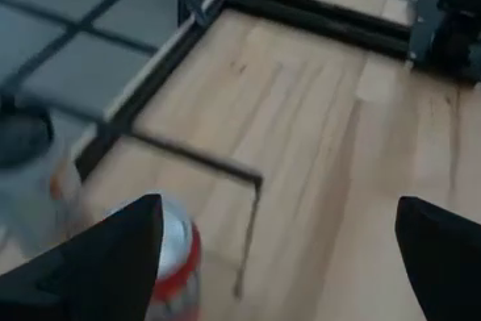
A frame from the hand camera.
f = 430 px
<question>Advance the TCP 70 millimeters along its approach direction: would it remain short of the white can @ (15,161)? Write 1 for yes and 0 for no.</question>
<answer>1</answer>
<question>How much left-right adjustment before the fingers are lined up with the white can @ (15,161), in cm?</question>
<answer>14.4 centimeters left.</answer>
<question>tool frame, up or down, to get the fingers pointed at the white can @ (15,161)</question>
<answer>Down.</answer>
